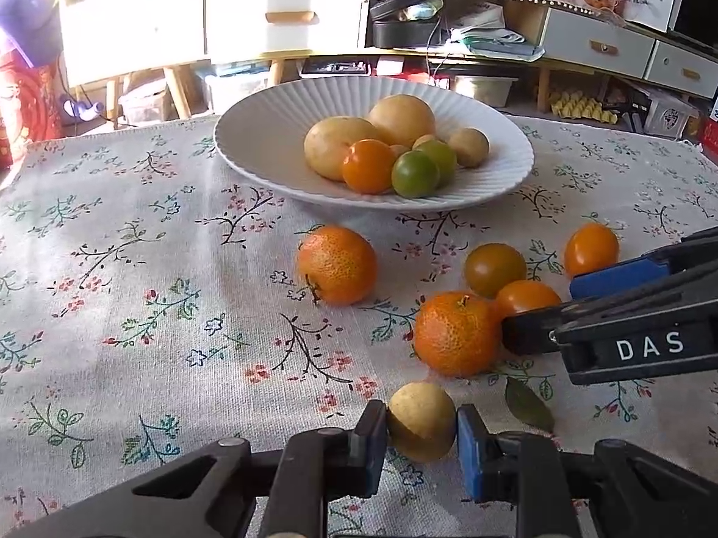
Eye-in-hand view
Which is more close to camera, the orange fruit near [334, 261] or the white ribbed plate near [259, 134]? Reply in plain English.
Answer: The orange fruit, it seems.
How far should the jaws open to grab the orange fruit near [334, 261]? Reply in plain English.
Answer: I'd put it at 3.8 cm.
